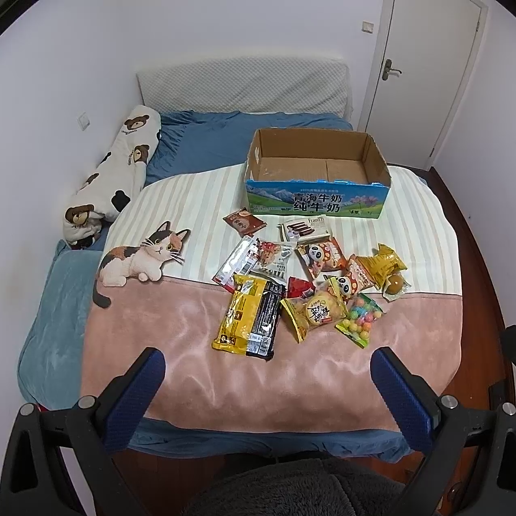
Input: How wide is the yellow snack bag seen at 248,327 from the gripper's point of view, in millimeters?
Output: Just about 94 mm.
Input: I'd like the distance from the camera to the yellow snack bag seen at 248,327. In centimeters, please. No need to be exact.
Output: Somewhere near 45 cm.
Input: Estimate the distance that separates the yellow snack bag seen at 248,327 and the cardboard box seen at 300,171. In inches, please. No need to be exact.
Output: They're about 18 in apart.
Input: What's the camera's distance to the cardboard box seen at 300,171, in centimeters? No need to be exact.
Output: 67 cm, roughly.
